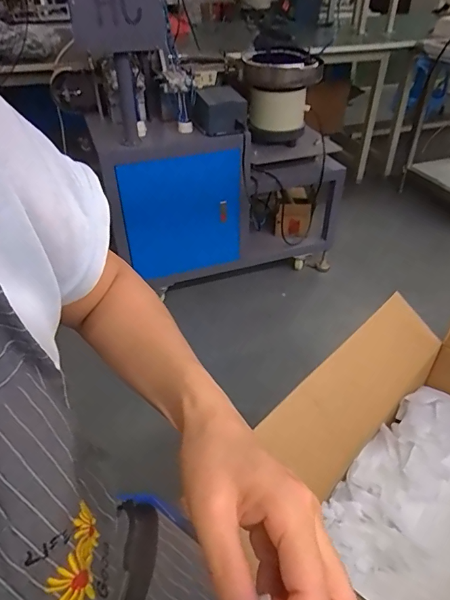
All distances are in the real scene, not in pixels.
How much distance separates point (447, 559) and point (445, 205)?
209.6 centimetres

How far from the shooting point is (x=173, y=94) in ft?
4.560

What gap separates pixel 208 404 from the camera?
0.852 ft

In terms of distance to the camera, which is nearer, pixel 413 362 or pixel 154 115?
pixel 413 362

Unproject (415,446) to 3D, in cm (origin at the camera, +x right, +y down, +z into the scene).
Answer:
(29.7, 22.8, 67.1)

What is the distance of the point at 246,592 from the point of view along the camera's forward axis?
0.193 metres

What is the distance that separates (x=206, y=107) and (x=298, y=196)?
70.0 cm

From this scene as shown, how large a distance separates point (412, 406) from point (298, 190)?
1.454 metres

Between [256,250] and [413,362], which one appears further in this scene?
[256,250]

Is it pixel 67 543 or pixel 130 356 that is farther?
pixel 130 356

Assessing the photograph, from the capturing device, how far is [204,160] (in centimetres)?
147.3

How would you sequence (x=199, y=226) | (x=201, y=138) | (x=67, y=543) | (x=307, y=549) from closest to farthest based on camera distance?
(x=307, y=549), (x=67, y=543), (x=201, y=138), (x=199, y=226)

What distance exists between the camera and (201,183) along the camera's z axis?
1.525 m

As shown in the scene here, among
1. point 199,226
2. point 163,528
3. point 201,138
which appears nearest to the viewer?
point 163,528

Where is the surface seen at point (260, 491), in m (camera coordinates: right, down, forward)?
(0.017, 0.092, 0.206)

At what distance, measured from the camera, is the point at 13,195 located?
227 mm

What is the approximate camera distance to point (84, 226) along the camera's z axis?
0.281 metres

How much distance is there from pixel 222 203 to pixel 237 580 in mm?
1412

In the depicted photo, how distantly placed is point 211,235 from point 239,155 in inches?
12.68

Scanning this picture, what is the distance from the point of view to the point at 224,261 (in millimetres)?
1670

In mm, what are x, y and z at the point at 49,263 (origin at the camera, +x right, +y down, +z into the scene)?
(-106, -22, 261)

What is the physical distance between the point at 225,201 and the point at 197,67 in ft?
1.731

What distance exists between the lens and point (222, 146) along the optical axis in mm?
1425
